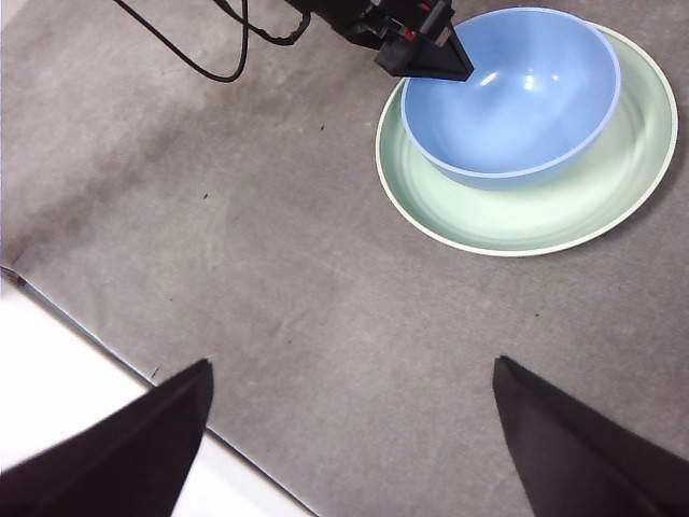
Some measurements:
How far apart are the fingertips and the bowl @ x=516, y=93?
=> The fingertips are 32.8 centimetres from the bowl @ x=516, y=93.
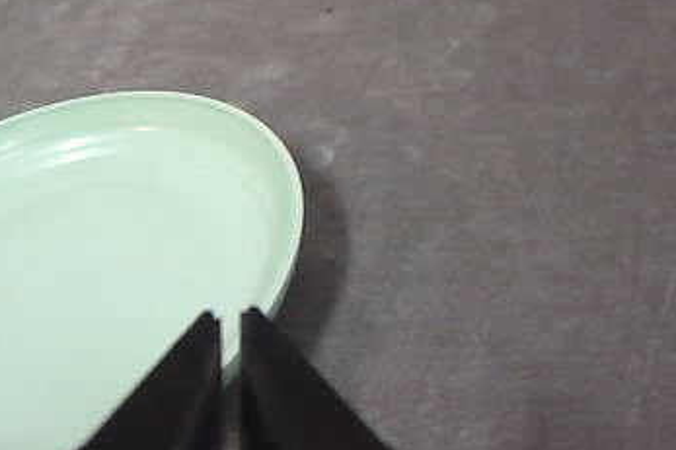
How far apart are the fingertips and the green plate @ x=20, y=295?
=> The fingertips are 22.5 centimetres from the green plate @ x=20, y=295.
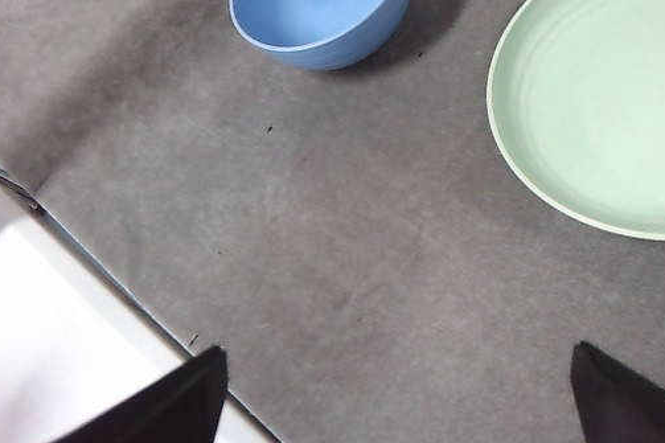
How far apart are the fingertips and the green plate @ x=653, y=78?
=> The fingertips are 29.8 centimetres from the green plate @ x=653, y=78.
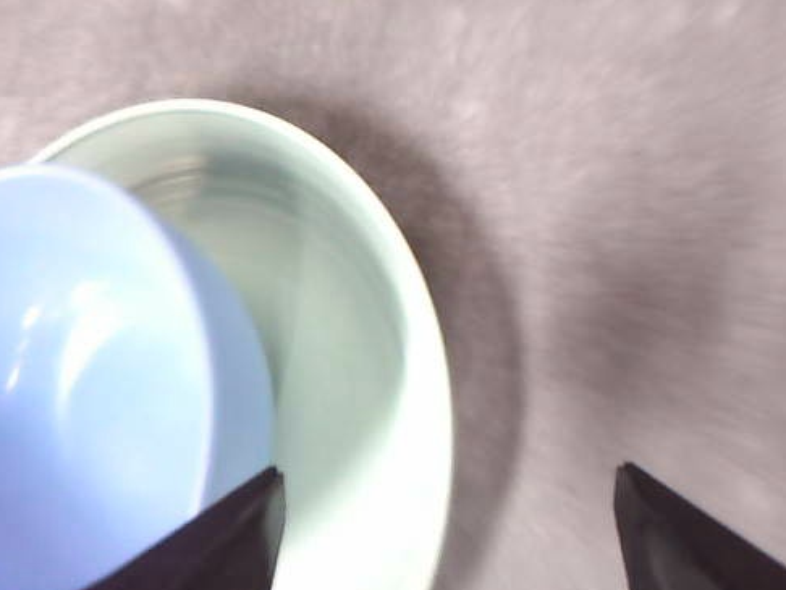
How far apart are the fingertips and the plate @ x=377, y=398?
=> The fingertips are 8.0 centimetres from the plate @ x=377, y=398.
